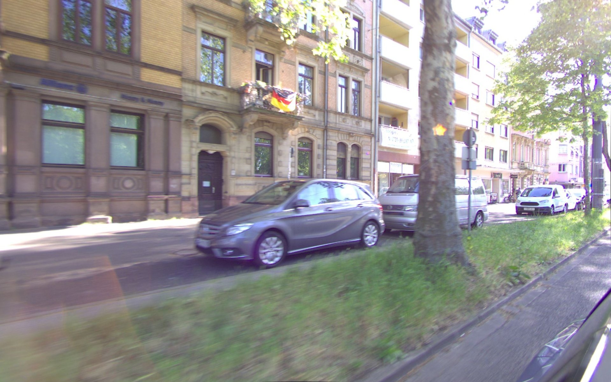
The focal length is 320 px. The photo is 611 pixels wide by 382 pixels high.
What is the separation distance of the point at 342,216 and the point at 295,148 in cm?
997

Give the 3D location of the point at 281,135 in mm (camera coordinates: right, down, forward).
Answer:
(-984, -2459, 15514)

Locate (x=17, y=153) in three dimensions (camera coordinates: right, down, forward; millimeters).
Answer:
(-8470, -976, 9434)

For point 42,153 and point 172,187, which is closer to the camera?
point 42,153

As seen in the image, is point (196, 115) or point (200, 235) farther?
point (196, 115)

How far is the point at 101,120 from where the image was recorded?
10762mm

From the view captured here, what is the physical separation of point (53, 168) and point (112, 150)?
6.19 feet

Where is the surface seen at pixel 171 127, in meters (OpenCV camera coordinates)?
(-5.05, -2.22, 12.23)

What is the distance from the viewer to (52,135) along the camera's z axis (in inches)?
410

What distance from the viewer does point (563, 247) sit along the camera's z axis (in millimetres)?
7376

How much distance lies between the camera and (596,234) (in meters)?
9.70

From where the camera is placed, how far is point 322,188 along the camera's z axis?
22.0 ft

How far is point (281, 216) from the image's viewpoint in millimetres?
5495

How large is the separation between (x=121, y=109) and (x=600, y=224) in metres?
17.1

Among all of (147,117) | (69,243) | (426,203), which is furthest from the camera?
(147,117)

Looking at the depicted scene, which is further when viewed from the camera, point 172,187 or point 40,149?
point 172,187

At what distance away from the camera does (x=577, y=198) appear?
20874 millimetres

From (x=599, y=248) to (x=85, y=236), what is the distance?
1346 centimetres

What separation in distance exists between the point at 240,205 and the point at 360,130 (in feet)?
46.7

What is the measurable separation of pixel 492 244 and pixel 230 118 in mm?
10615

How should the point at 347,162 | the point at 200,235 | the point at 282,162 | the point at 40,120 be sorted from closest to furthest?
the point at 200,235, the point at 40,120, the point at 282,162, the point at 347,162

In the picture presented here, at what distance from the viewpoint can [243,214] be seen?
532 centimetres

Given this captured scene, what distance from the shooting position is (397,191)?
9.42 metres
